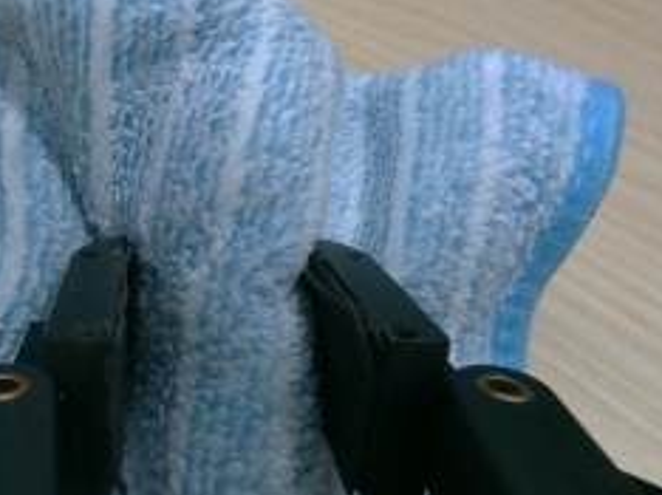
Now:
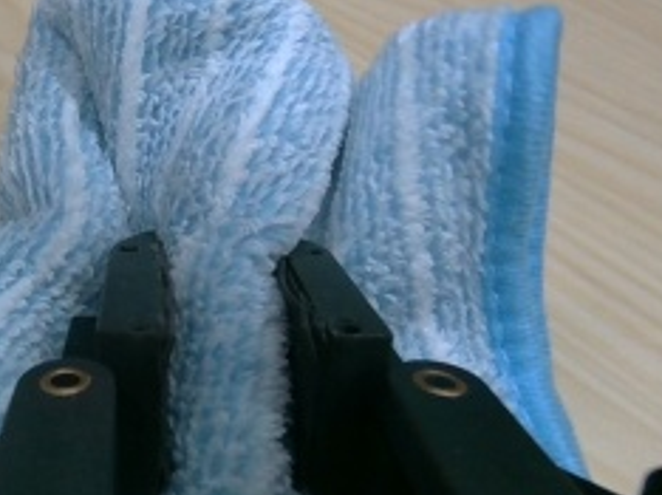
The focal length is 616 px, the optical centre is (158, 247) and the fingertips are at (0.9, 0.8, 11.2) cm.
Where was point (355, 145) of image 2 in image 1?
[386, 250]
